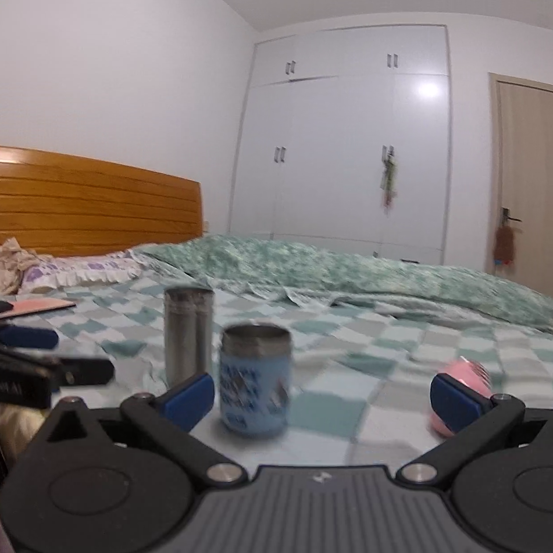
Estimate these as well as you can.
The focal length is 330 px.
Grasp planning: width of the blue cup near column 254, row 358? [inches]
It's about 2.9 inches across.

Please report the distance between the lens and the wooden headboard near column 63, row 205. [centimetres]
About 119.1 centimetres from the camera.

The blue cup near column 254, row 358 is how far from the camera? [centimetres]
32.0 centimetres from the camera.

